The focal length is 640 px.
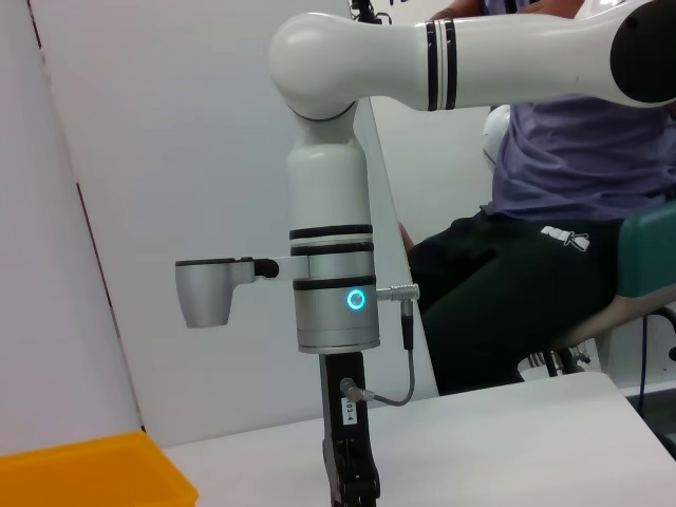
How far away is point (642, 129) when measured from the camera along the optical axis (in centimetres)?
106.0

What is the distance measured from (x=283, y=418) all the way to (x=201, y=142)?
0.38 metres

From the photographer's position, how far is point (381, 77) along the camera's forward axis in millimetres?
438

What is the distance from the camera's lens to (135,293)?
0.86 meters

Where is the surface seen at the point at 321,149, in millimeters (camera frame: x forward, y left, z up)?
(473, 6, 79)

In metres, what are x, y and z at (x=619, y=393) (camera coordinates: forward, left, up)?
(0.678, -0.302, -0.144)

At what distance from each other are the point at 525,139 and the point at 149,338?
723mm

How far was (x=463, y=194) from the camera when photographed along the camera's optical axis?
2124 millimetres

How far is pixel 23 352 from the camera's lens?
2.272 feet

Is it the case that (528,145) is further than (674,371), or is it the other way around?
(674,371)

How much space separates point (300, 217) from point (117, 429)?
0.50 m

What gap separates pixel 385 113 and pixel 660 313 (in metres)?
1.16

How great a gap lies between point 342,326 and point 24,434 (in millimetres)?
406

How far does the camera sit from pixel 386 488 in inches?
23.46

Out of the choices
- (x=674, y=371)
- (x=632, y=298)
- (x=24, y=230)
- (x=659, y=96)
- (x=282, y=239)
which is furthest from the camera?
(x=674, y=371)

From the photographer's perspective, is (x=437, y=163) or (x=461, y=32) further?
(x=437, y=163)

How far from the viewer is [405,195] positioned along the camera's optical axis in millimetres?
2142

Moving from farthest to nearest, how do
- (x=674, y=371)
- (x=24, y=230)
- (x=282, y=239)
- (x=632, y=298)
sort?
(x=674, y=371) → (x=632, y=298) → (x=282, y=239) → (x=24, y=230)

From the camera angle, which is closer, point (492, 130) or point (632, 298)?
point (632, 298)

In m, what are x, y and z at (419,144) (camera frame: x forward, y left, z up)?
(2.124, -0.295, 0.369)

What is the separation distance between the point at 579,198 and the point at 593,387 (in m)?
0.47

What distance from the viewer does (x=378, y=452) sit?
2.232 feet

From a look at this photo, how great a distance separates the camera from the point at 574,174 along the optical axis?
1.09m
